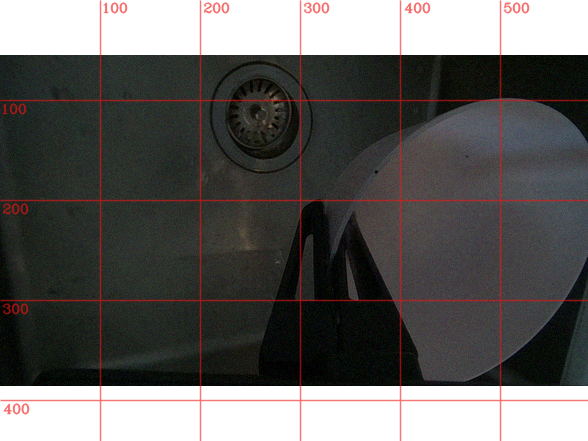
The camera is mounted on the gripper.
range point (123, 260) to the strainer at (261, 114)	0.210 m
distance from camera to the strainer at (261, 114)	0.324 m
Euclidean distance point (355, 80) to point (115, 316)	0.381 m
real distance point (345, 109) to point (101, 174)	0.273 m
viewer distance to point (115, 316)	0.312 m
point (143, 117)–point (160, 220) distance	0.101 m
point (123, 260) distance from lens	0.302 m
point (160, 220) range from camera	0.308 m
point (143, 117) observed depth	0.278 m
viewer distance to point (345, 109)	0.364 m
